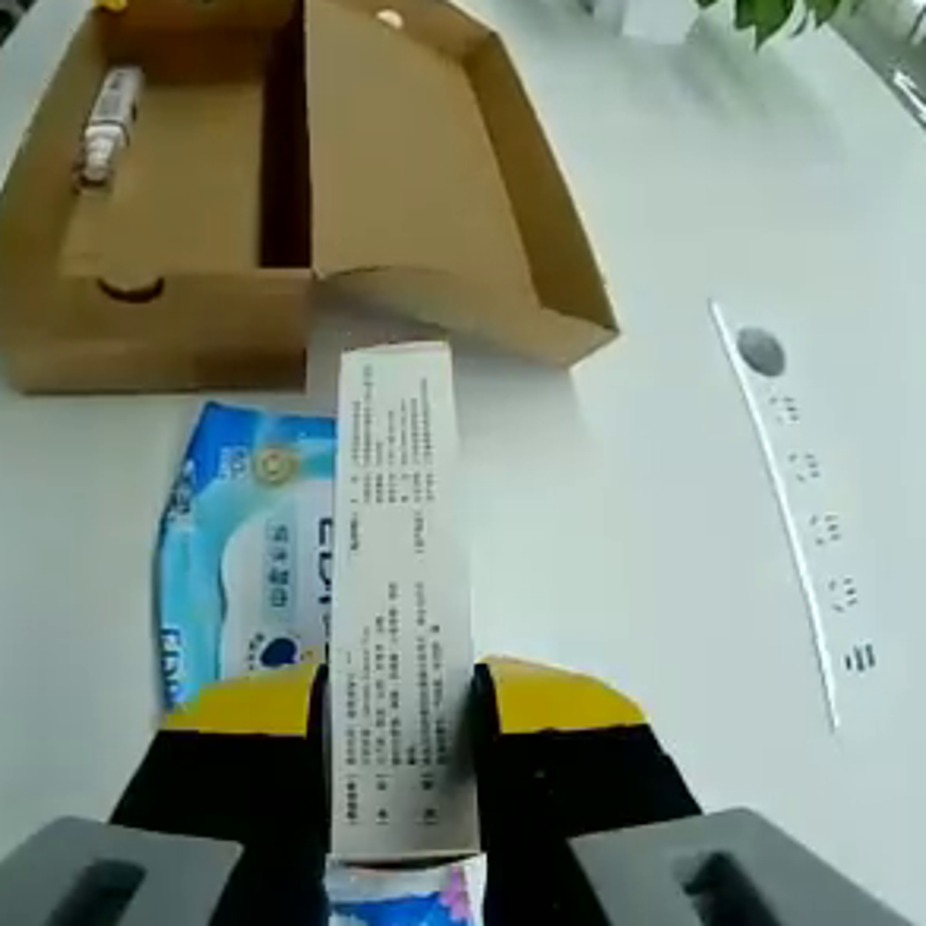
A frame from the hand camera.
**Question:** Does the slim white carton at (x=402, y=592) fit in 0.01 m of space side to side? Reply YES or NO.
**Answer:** NO

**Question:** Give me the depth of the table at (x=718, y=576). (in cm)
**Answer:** It's roughly 31.0 cm from the lens.

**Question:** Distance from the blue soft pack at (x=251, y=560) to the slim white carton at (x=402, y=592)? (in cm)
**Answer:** Best guess: 14.1 cm.

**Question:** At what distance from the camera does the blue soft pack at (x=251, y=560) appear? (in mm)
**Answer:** Somewhere near 247 mm.

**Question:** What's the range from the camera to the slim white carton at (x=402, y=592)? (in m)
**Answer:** Estimated at 0.123 m.

